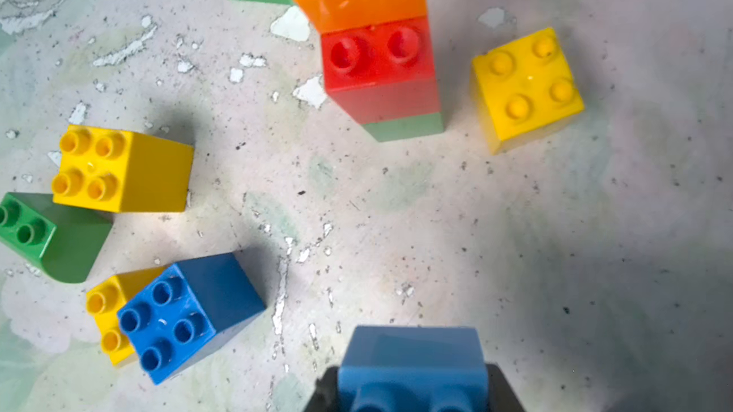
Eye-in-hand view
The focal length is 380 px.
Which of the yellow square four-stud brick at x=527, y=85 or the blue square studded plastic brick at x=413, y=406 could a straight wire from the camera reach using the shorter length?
The blue square studded plastic brick.

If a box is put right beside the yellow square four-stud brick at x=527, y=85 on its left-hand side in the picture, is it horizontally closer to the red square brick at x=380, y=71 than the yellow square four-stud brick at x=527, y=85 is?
Yes.

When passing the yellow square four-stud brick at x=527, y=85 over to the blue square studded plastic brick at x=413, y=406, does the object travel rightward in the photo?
No.

